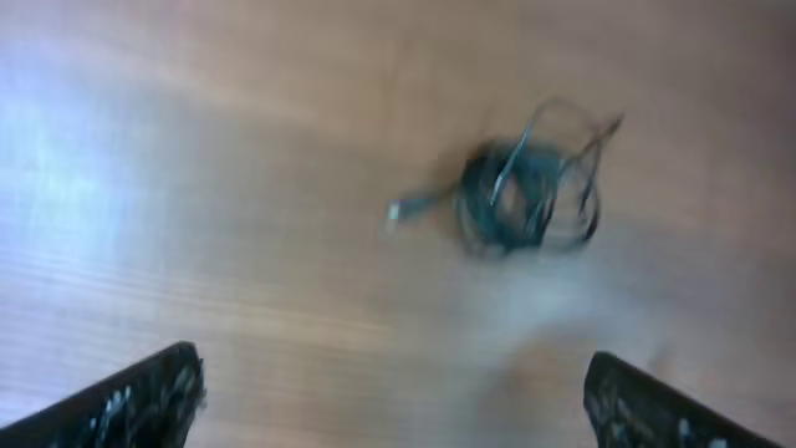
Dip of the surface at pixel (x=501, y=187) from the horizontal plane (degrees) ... 3
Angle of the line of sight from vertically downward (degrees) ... 21
